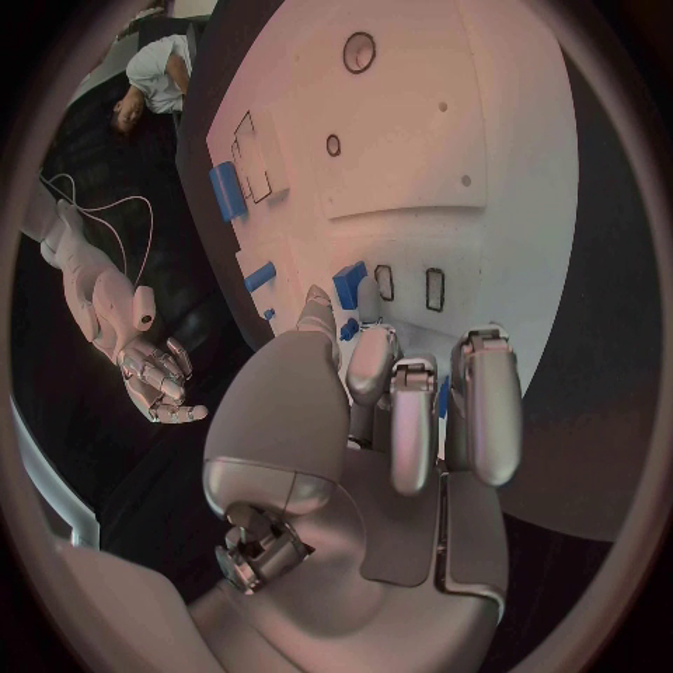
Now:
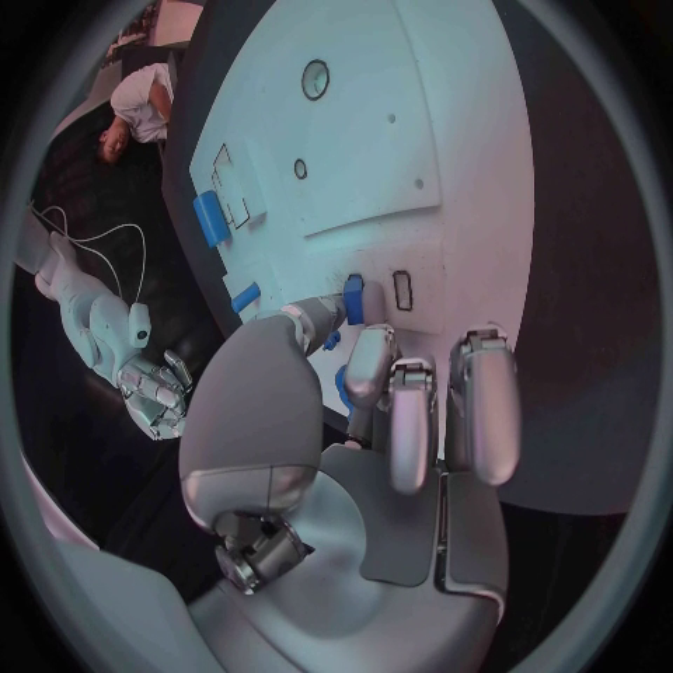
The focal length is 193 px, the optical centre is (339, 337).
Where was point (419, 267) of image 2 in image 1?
[455, 267]
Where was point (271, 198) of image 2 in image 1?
[296, 174]
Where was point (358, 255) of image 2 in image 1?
[389, 246]
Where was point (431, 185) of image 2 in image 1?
[478, 185]
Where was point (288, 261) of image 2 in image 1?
[309, 243]
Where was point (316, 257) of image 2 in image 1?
[341, 241]
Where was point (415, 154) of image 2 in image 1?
[465, 149]
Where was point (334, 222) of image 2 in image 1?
[367, 207]
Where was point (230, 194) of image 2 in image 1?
[251, 166]
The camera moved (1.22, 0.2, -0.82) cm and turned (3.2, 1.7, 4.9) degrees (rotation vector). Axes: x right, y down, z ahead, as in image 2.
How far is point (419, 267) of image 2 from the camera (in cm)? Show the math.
In image 1: (455, 267)
Lens distortion: too large to triangulate
Depth ≈ 10.5 cm
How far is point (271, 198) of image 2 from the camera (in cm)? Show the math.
In image 1: (296, 174)
Lens distortion: too large to triangulate
Depth ≈ 15.2 cm
